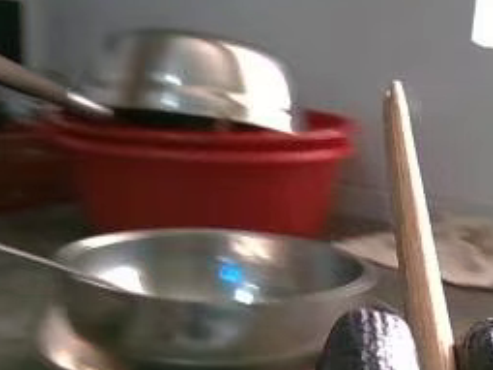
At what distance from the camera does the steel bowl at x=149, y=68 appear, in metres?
Approximately 0.644 metres
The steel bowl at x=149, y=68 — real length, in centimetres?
Approximately 16.8 centimetres
